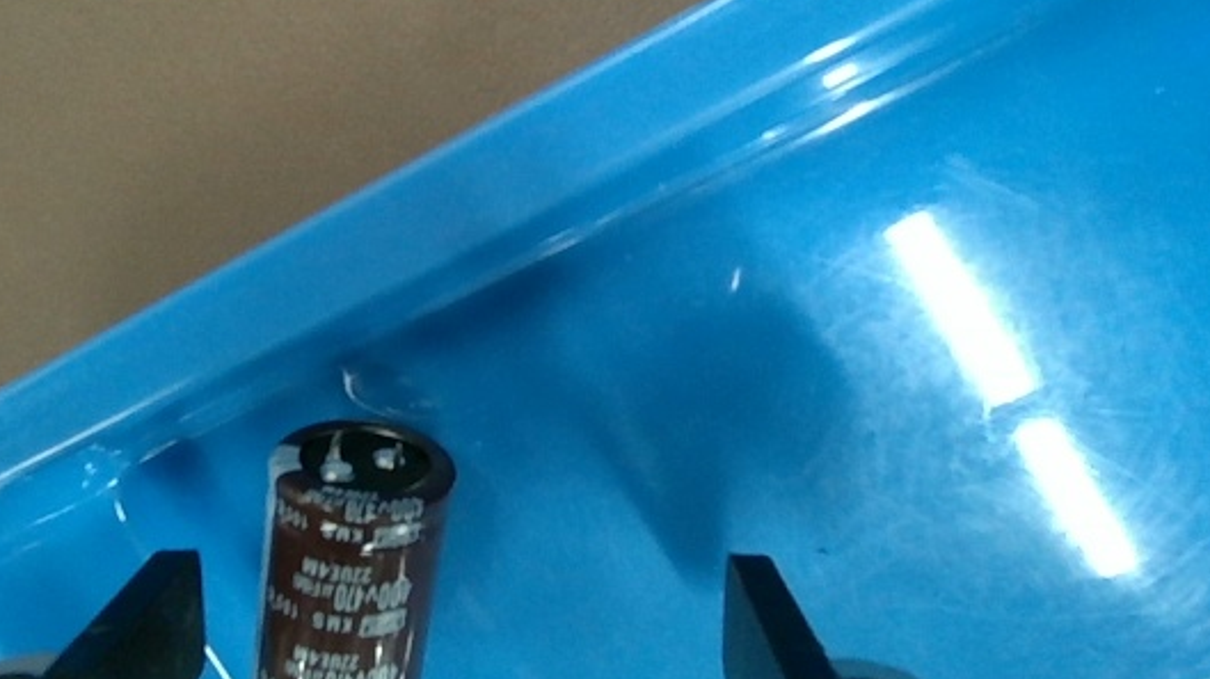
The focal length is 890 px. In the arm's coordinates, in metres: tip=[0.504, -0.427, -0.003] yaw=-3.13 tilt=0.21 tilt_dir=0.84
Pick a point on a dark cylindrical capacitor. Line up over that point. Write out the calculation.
Dark cylindrical capacitor: at (355, 579)
Going straight down, the gripper lands at: (465, 599)
Offset right in the image ≈ -0.012 m
Offset up in the image ≈ 0.021 m
Image right, in the arm's axes = (cos(yaw), sin(yaw)) = (cos(-3.13), sin(-3.13)) = (-1.000, -0.012)
Image up, in the arm's axes = (-sin(yaw), cos(yaw)) = (0.012, -1.000)
Move = offset right · image right + offset up · image up = -0.012 · (-1.000, -0.012) + 0.021 · (0.012, -1.000) = (0.012, -0.021) m
Goal = tip + move = (0.504, -0.427) + (0.012, -0.021) = (0.516, -0.448) m
Length of the move = √(0.012² + (-0.021)²) = 0.024 m
Lined up to begin with (within 0.02 m)? 0.024 ≥ 0.02, so no
